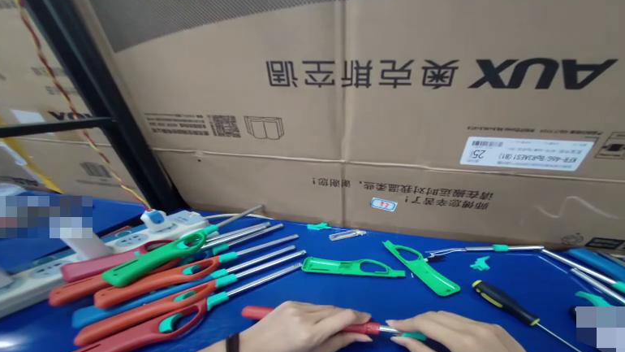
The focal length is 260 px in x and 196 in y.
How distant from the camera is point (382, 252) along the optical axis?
0.383 meters

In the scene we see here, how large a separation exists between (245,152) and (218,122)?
66 millimetres

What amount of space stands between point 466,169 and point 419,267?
200 millimetres

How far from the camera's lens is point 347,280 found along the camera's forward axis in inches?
12.89

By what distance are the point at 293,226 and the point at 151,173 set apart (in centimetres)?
30.1

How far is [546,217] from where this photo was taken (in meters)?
0.345

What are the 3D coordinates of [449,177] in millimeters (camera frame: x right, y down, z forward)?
(203, 2, 366)

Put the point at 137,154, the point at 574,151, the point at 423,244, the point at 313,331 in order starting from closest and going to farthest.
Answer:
1. the point at 313,331
2. the point at 574,151
3. the point at 423,244
4. the point at 137,154

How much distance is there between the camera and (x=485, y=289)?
0.272m

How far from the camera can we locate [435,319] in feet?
0.607

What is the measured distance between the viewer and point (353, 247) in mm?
408

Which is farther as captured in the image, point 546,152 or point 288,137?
point 288,137

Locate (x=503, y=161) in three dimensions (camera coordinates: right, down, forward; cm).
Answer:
(25.8, -2.6, 32.9)

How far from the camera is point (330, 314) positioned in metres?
0.210

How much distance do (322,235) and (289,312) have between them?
0.804 feet

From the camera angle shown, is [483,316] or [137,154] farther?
[137,154]

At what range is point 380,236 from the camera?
439mm

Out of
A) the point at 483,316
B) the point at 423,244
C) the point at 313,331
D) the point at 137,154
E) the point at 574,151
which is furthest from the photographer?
the point at 137,154

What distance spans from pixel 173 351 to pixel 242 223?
0.948 feet

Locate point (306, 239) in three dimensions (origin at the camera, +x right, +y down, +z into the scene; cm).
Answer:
(-1.1, 14.8, 44.5)

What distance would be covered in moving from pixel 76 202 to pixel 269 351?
1.868ft

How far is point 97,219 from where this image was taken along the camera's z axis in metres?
0.566

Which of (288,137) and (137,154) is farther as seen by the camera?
(137,154)
